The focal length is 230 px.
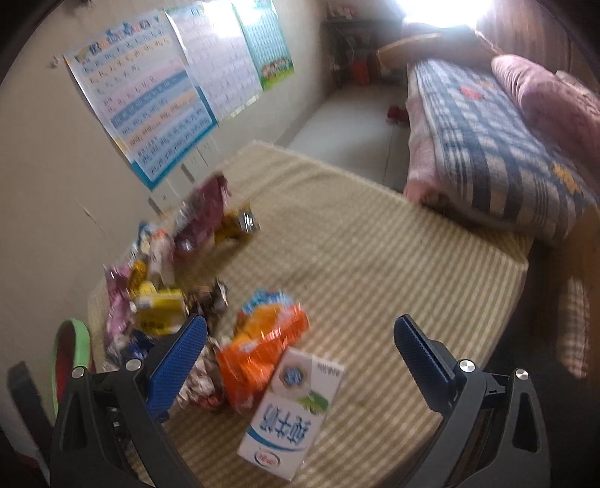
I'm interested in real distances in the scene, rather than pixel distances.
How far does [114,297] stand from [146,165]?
0.495 metres

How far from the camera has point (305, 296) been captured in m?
0.244

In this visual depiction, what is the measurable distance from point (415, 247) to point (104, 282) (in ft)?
1.826

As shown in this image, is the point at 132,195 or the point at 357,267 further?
the point at 132,195

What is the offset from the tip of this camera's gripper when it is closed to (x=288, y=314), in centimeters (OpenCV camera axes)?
(-1.1, 1.3, 5.6)

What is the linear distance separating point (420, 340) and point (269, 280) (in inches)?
7.99

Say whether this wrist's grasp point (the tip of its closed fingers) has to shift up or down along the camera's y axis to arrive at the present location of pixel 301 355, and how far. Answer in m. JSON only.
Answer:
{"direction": "down", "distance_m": 0.045}

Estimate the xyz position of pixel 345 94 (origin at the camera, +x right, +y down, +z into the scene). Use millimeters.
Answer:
(400, -1392, 1641)

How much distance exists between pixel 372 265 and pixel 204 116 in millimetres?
837

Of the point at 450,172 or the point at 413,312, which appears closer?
the point at 413,312

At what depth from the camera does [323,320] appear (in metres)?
0.224

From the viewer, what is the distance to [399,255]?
242 mm

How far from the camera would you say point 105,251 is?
49.9cm

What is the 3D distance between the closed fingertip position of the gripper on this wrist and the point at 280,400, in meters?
0.085

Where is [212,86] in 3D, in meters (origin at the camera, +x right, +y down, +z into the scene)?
(-0.346, -0.657, 0.686)

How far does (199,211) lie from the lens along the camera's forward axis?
0.300m

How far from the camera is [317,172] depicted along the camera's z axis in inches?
13.96

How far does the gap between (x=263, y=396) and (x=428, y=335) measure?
0.160 m

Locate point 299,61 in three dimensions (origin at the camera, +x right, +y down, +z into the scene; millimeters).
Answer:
(-3, -1291, 1147)

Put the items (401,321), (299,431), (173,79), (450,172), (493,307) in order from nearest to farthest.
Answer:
(401,321) → (299,431) → (493,307) → (450,172) → (173,79)

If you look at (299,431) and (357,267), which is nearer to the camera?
(299,431)

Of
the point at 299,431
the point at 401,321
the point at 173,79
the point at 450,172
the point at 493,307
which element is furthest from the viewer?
the point at 173,79

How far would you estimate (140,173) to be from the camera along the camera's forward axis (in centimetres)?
55.4

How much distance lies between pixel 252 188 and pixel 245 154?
0.130 m

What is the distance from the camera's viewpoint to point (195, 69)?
0.580m

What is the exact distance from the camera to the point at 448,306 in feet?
0.641

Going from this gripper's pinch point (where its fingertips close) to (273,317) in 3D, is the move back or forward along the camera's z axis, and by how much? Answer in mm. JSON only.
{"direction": "forward", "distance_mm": 52}
